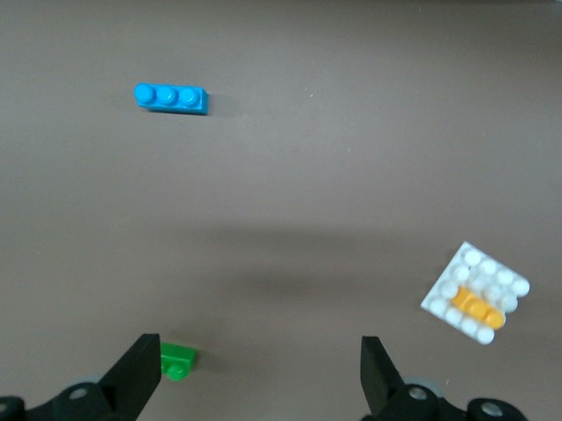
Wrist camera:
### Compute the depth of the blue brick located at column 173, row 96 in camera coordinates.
About 47.6 cm from the camera.

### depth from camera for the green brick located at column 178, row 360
54.6 cm, roughly.

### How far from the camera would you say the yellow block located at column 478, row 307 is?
The camera is 51.3 cm from the yellow block located at column 478, row 307.

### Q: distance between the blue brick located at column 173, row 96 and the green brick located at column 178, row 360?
About 40.7 cm, straight-line.

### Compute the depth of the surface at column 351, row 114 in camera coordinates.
52.7 cm or so.

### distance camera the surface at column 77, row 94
Looks like 52.6 cm.

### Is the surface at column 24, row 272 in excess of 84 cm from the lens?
No

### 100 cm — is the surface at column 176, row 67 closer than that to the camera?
Yes

